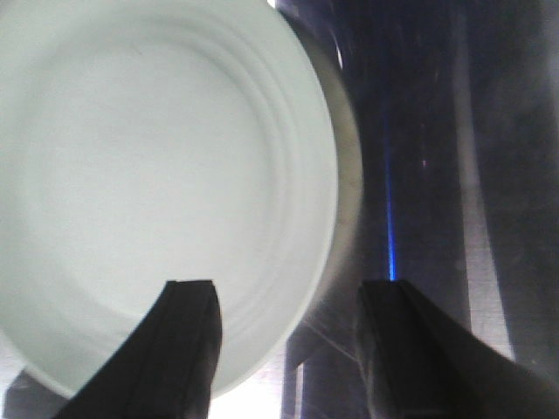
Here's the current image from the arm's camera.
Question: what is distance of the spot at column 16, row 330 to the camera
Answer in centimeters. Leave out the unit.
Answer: 22.4

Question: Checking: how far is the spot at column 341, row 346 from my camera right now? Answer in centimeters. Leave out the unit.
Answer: 19.9

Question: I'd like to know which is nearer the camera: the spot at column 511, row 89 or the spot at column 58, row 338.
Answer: spot at column 511, row 89

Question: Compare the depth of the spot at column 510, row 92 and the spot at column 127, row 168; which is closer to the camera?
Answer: spot at column 510, row 92

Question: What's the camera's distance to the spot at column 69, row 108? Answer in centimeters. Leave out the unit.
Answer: 23.6

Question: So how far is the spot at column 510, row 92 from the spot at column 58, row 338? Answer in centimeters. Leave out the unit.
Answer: 24.8

